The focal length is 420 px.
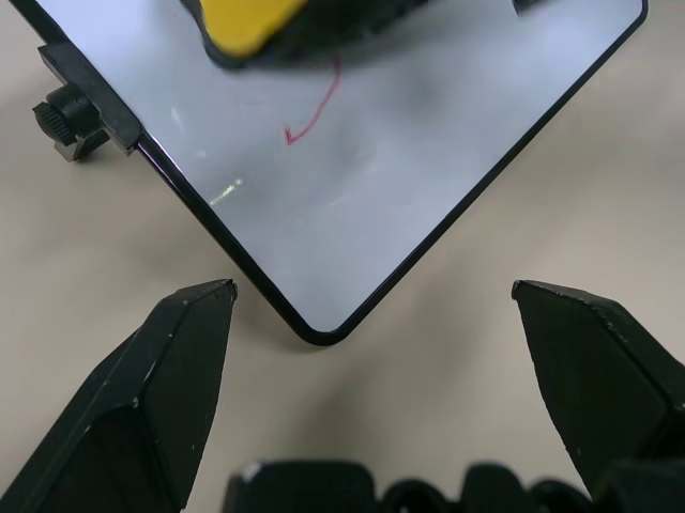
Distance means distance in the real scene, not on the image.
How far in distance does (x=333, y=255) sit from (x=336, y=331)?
0.03 m

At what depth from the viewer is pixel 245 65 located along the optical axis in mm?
137

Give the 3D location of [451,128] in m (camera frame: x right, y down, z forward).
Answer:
(0.044, -0.053, 0.171)

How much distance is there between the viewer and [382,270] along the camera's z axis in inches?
6.11

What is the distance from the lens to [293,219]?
0.14 metres

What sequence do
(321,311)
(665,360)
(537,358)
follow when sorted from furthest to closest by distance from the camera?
1. (321,311)
2. (537,358)
3. (665,360)

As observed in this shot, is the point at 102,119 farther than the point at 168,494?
Yes

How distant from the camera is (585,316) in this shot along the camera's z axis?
77 millimetres

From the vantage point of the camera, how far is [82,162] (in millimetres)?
156

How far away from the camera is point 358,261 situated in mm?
152

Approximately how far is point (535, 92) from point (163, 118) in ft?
0.53

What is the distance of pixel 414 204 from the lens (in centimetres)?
16.3

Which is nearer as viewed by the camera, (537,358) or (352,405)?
(537,358)

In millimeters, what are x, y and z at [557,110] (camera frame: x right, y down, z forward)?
(102, -71, 200)

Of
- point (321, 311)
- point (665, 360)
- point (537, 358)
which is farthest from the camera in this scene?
point (321, 311)

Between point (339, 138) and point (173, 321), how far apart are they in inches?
3.95

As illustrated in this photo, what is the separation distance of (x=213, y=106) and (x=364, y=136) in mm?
54

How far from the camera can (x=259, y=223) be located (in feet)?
0.45

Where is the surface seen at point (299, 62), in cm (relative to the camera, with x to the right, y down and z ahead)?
(-1.5, -6.8, 14.5)

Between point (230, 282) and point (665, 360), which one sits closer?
point (665, 360)

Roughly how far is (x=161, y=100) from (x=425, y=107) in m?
0.10

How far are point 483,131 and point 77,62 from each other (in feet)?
0.48

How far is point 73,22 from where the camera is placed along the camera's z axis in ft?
0.38
